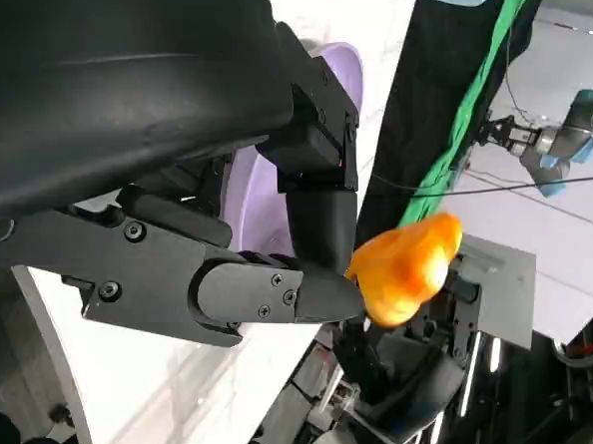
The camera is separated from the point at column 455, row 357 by 0.291 m.
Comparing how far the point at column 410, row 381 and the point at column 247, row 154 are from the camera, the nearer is the point at column 247, row 154.
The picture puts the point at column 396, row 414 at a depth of 0.291 m.
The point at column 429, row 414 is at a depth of 0.293 m.
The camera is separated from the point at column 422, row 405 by 0.290 m.
